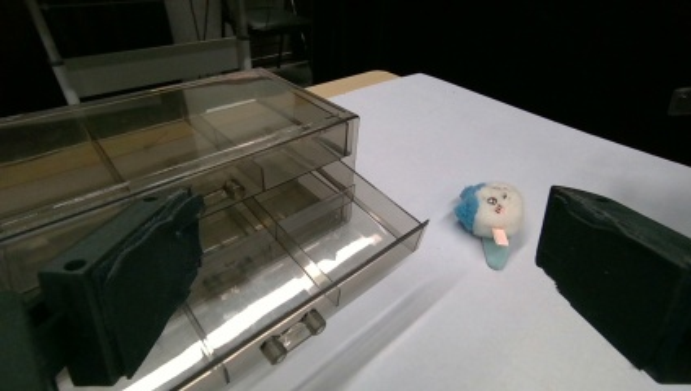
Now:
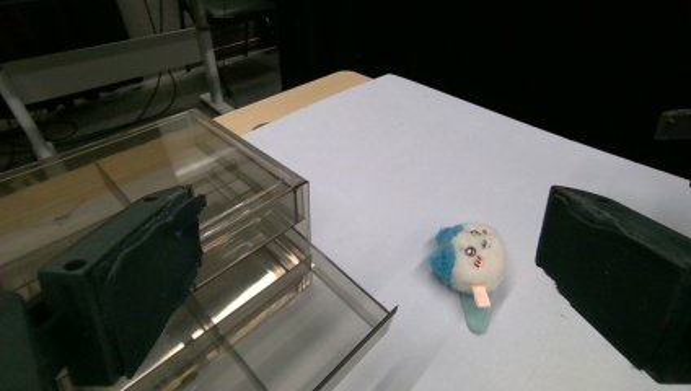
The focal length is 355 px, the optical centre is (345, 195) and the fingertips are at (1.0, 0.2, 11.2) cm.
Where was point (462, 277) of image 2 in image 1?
[483, 221]
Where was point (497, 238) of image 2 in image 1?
[516, 193]
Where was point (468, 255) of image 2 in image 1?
[490, 203]
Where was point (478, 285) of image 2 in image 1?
[498, 228]
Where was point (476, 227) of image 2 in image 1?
[498, 184]
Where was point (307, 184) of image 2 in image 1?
[357, 119]
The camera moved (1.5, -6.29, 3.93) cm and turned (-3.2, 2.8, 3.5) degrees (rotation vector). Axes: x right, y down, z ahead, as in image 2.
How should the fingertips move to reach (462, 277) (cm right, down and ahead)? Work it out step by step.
In image 1: (483, 221)
Lens distortion: small
With the camera's turn undone = (483, 221) rotated by (3.2, -2.8, -3.5) degrees = (464, 193)
Shift in y = 193 - 277 = -84 px
Pixels from centre = 193 - 195 = -2 px
Depth = (focal length * move down - pixels from centre * move ahead) / shift = (355 * (-6.29) - (-2) * 3.93) / (-84) = (-2232.95 - (-7.86)) / (-84) = -2225.09 / (-84) = 26.5 cm
Right of the camera = (x - centre x) * depth / focal length = (462 - 345) * 26.5 / 355 = 8.7 cm
Down from the camera = (y - centre y) * depth / focal length = (277 - 195) * 26.5 / 355 = 6.1 cm
Offset = (right, down, depth) - fingertips = (8.7, 6.1, 26.5) - (1.0, 0.2, 11.2) = (7.7, 5.9, 15.3) cm
Is that point where the fingertips would close? no
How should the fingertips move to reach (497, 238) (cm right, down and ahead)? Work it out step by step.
In image 1: (516, 193)
Lens distortion: small
With the camera's turn undone = (516, 193) rotated by (3.2, -2.8, -3.5) degrees = (494, 164)
Shift in y = 164 - 238 = -74 px
Pixels from centre = 164 - 195 = -31 px
Depth = (focal length * move down - pixels from centre * move ahead) / shift = (355 * (-6.29) - (-31) * 3.93) / (-74) = (-2232.95 - (-121.83)) / (-74) = -2111.12 / (-74) = 28.5 cm
Right of the camera = (x - centre x) * depth / focal length = (497 - 345) * 28.5 / 355 = 12.2 cm
Down from the camera = (y - centre y) * depth / focal length = (238 - 195) * 28.5 / 355 = 3.5 cm
Offset = (right, down, depth) - fingertips = (12.2, 3.5, 28.5) - (1.0, 0.2, 11.2) = (11.2, 3.3, 17.3) cm
Is that point where the fingertips would close? no
